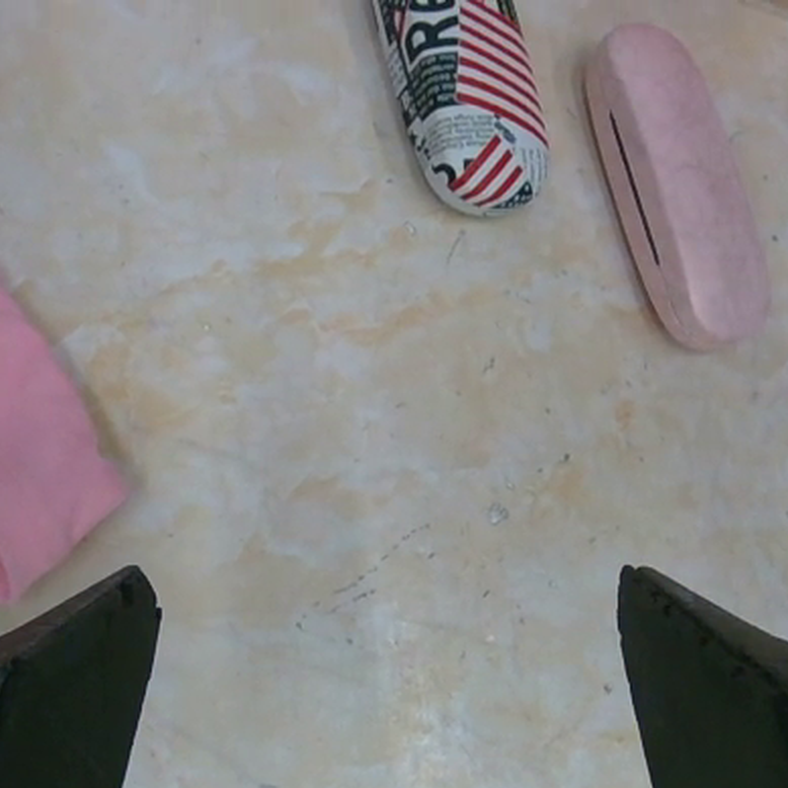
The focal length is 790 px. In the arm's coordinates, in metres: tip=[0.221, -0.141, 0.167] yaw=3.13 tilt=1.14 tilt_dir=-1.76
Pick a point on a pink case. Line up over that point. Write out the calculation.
Pink case: at (663, 140)
Spot straight below the gripper: (247, 631)
Gap right in the image ≈ 0.172 m
Gap up in the image ≈ 0.220 m
Image right, in the arm's axes = (cos(yaw), sin(yaw)) = (cos(3.13), sin(3.13)) = (-1.000, 0.012)
Image up, in the arm's axes = (-sin(yaw), cos(yaw)) = (-0.012, -1.000)
Move = gap right × image right + gap up × image up = 0.172 × (-1.000, 0.012) + 0.220 × (-0.012, -1.000) = (-0.175, -0.218) m
Goal = tip + move = (0.221, -0.141) + (-0.175, -0.218) = (0.046, -0.359) m
Distance to move = √((-0.175)² + (-0.218)²) = 0.280 m
Lined up to begin with (within 0.02 m)? 0.280 ≥ 0.02, so no
